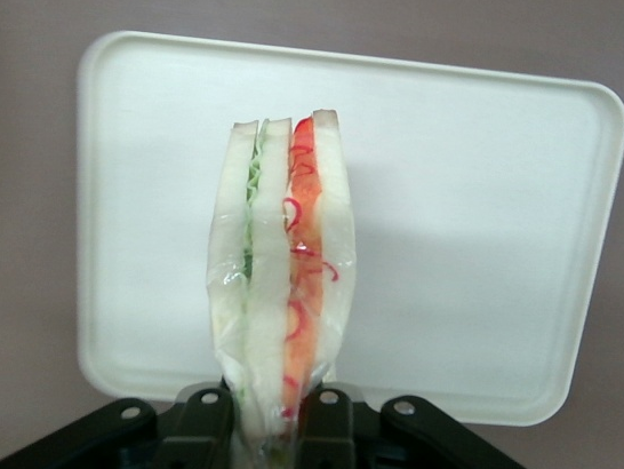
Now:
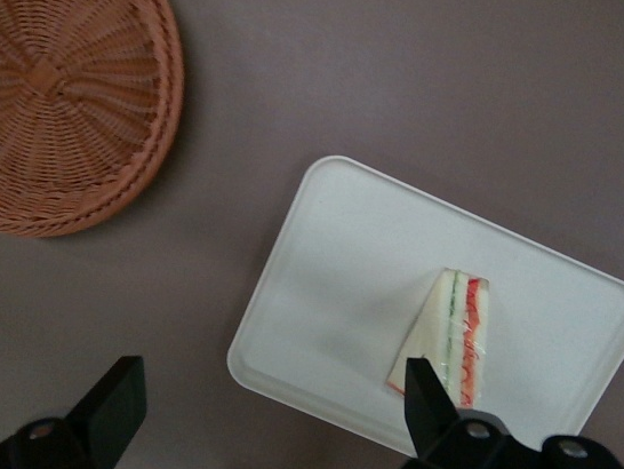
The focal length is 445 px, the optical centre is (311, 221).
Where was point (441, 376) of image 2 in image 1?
[347, 291]
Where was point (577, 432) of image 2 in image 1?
[586, 311]
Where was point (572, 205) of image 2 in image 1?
out of view
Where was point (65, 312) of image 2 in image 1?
out of view
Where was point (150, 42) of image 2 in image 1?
out of view
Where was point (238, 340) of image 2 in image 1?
[95, 337]
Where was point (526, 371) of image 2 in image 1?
[491, 252]
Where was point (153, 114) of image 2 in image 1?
out of view
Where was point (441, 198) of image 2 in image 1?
[290, 49]
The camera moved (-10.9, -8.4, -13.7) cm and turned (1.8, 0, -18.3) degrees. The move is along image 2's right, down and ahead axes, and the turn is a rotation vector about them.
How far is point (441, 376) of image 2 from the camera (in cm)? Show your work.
Match in image 1: (347, 291)
Lens distortion: small
Corrected for the turn = (347, 291) rotated by (-1.8, 0, 18.3) degrees = (321, 313)
Shift in x = 321 − 441 = -120 px
Pixels from centre = 321 − 311 = 10 px
Depth = (focal length × move right − pixels from centre × move ahead) ÷ shift = (445 × (-10.9) − 10 × (-13.7)) ÷ (-120) = (-4850.5 − (-137)) ÷ (-120) = -4713.5 ÷ (-120) = 39.3 cm
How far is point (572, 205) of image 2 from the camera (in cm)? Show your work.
Match in image 1: out of view, so can't triangulate
Estimated depth ≈ 44.1 cm
